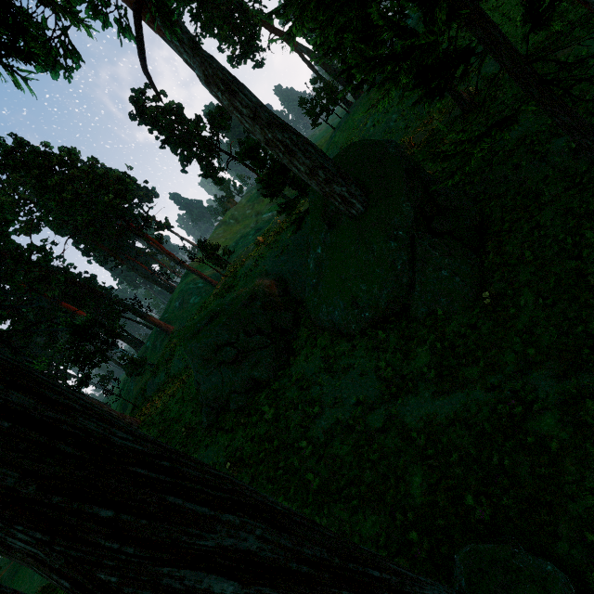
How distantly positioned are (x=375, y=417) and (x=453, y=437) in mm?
2654

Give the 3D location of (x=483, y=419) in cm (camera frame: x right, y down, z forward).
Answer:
(490, 324, 783)

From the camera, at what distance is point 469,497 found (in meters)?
6.61

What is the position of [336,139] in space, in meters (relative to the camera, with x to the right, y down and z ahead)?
(5.02, -20.01, 37.78)

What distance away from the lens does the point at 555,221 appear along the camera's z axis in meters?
11.1

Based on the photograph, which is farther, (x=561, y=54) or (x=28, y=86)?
(x=561, y=54)

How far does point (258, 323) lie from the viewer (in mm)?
16594

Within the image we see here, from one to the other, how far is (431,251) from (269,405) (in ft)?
32.1

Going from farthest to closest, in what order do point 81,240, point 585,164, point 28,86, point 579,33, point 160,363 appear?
1. point 81,240
2. point 160,363
3. point 579,33
4. point 585,164
5. point 28,86

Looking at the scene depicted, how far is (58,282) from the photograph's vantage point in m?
53.7

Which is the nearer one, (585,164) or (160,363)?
(585,164)

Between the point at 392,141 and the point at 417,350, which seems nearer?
the point at 417,350

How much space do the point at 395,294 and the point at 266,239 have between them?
1887 cm

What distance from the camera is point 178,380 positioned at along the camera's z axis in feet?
75.9

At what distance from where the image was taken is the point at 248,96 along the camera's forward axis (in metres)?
13.2

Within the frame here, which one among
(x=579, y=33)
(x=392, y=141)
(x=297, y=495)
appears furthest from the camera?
(x=579, y=33)

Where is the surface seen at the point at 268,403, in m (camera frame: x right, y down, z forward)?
(-1.32, 4.96, 13.85)

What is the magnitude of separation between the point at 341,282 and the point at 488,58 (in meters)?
24.1

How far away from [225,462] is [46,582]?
45.7 ft

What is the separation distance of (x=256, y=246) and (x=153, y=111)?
20.4m

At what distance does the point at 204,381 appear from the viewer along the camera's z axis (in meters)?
16.6

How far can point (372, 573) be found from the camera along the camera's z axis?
3.86 m

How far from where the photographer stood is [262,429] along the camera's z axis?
517 inches
